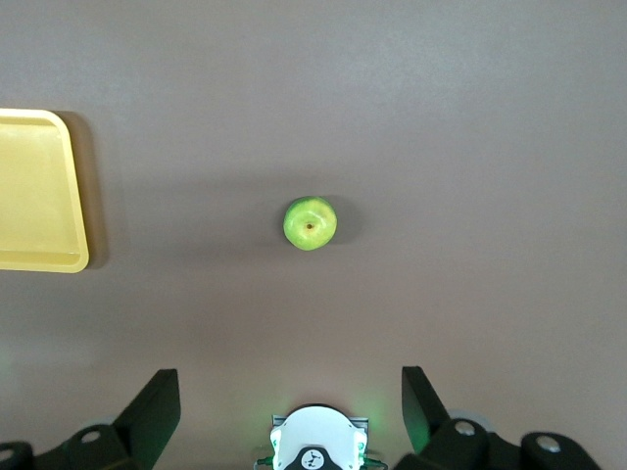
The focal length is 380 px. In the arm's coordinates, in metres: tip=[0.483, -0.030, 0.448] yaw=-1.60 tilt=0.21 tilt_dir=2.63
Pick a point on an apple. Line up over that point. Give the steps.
Apple: pixel (310, 224)
Spot straight below the gripper: (333, 189)
Offset right in the image ≈ -0.032 m
Offset up in the image ≈ -0.042 m
Image right, in the arm's axes = (cos(yaw), sin(yaw)) = (cos(-1.60), sin(-1.60)) = (-0.029, -1.000)
Image up, in the arm's axes = (-sin(yaw), cos(yaw)) = (1.000, -0.029)
Move = offset right × image right + offset up × image up = -0.032 × (-0.029, -1.000) + (-0.042) × (1.000, -0.029) = (-0.041, 0.033) m
Goal = tip + move = (0.483, -0.030) + (-0.041, 0.033) = (0.442, 0.003) m
Distance to move = √((-0.041)² + 0.033²) = 0.053 m
Lined up to begin with (within 0.02 m)? 0.053 ≥ 0.02, so no
